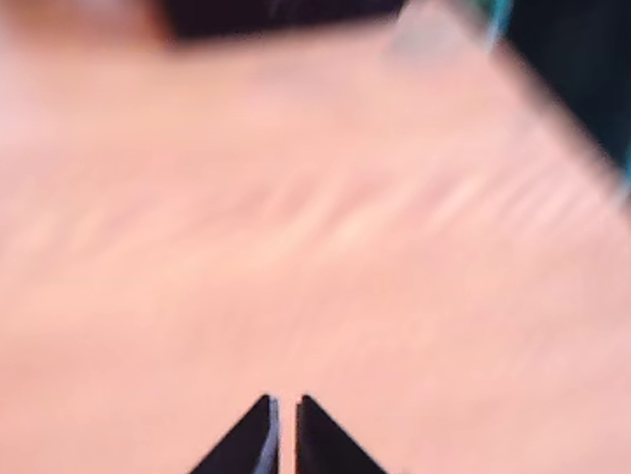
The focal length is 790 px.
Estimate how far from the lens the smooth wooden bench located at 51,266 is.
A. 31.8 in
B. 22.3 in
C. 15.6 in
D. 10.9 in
D

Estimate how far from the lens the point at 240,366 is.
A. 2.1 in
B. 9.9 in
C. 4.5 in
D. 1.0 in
B

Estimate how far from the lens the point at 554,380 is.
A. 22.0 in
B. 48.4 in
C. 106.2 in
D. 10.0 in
D

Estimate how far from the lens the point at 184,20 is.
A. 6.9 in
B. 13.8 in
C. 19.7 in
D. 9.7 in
B

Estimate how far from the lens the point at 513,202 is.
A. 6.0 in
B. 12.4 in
B

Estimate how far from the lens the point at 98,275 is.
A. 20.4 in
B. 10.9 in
B

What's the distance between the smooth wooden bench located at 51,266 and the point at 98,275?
0.7 in

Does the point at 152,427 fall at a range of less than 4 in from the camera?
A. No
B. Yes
A

